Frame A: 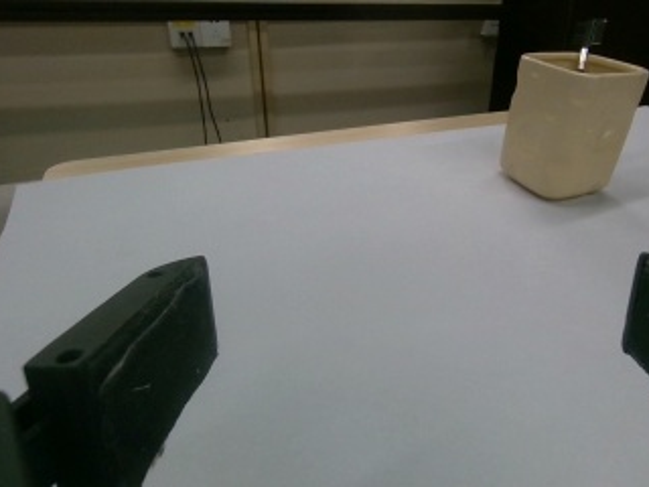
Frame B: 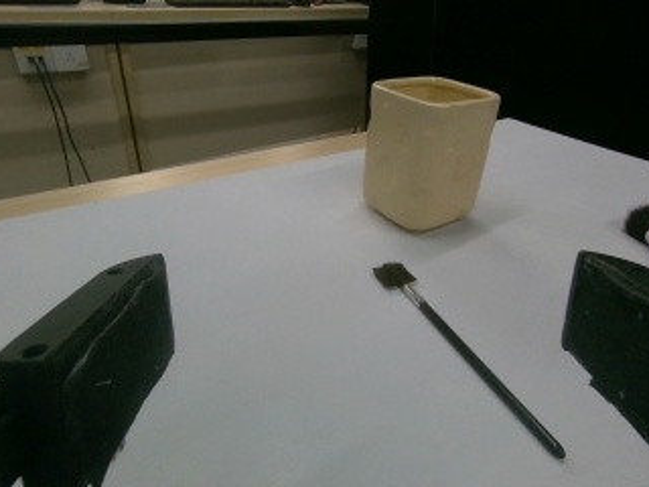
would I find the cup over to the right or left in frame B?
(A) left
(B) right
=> (B)
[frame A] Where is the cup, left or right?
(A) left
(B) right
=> (B)
